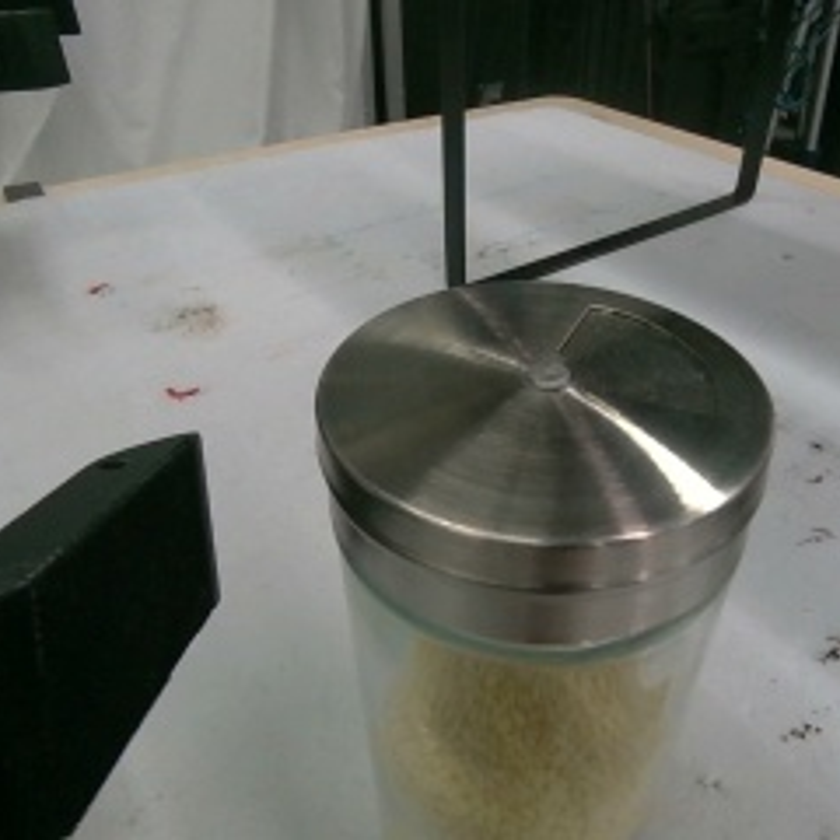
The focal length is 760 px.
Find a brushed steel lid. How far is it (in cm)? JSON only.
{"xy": [547, 414], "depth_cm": 7.8}
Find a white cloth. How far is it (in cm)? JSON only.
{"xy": [208, 78], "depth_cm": 149.4}
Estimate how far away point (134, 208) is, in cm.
39.0
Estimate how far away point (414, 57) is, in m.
1.820
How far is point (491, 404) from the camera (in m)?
0.080
